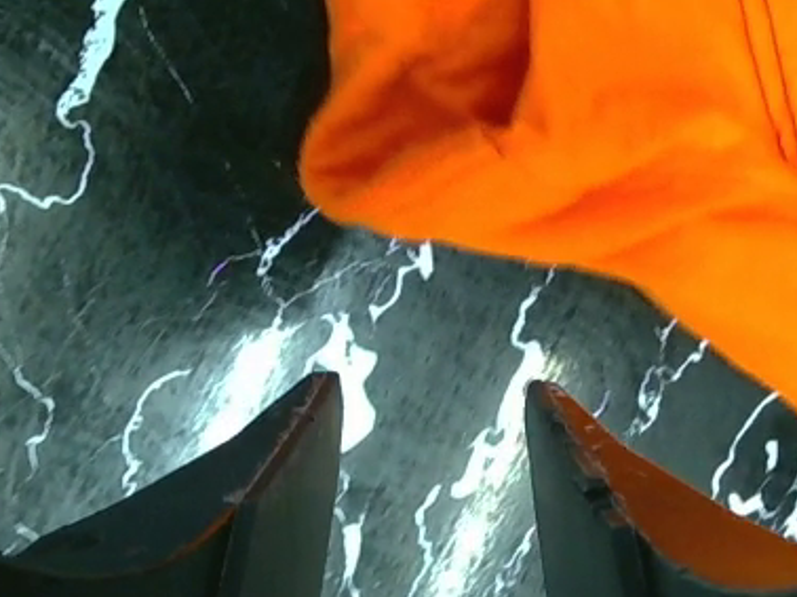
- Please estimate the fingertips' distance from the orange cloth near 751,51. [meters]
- 0.156 m.
